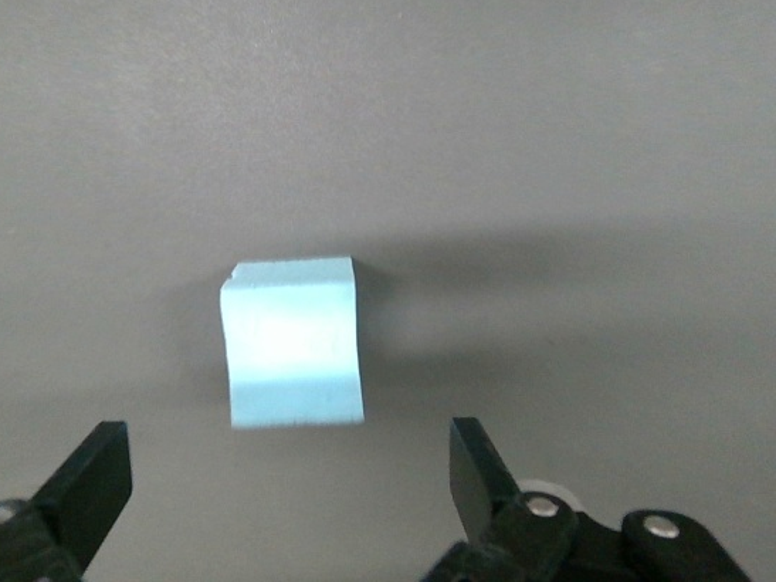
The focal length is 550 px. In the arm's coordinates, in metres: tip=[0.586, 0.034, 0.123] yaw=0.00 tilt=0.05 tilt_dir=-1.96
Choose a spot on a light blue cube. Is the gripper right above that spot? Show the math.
Light blue cube: pixel (288, 311)
Spot straight below the gripper: (305, 373)
Gap right in the image ≈ -0.006 m
Gap up in the image ≈ 0.027 m
Image right, in the arm's axes = (cos(yaw), sin(yaw)) = (cos(0.00), sin(0.00)) = (1.000, 0.000)
Image up, in the arm's axes = (-sin(yaw), cos(yaw)) = (0.000, 1.000)
Move = gap right × image right + gap up × image up = -0.006 × (1.000, 0.000) + 0.027 × (0.000, 1.000) = (-0.006, 0.027) m
New position = tip + move = (0.586, 0.034) + (-0.006, 0.027) = (0.580, 0.061) m
Distance to move = √((-0.006)² + 0.027²) = 0.028 m
Lined up (within 0.02 m)? 0.028 ≥ 0.02, so no
